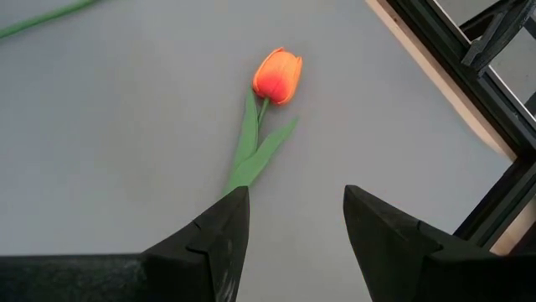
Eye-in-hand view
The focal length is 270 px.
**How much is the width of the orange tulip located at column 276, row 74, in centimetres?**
3.4 centimetres

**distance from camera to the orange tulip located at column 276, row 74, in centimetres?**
21.2 centimetres

